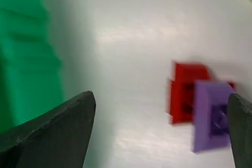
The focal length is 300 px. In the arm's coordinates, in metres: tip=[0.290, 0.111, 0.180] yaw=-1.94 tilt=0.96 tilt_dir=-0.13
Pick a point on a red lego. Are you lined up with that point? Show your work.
Red lego: at (186, 91)
Spot straight below the gripper: (209, 89)
Offset right in the image: about -0.026 m
Offset up in the image: about -0.002 m
Image right, in the arm's axes = (cos(yaw), sin(yaw)) = (cos(-1.94), sin(-1.94)) = (-0.361, -0.933)
Image up, in the arm's axes = (-sin(yaw), cos(yaw)) = (0.933, -0.361)
Move = offset right * image right + offset up * image up = -0.026 * (-0.361, -0.933) + (-0.002) * (0.933, -0.361) = (0.008, 0.025) m
Goal = tip + move = (0.290, 0.111) + (0.008, 0.025) = (0.298, 0.136) m
Distance to move = sqrt(0.008^2 + 0.025^2) = 0.026 m
Lined up (within 0.02 m)? 0.026 >= 0.02, so no
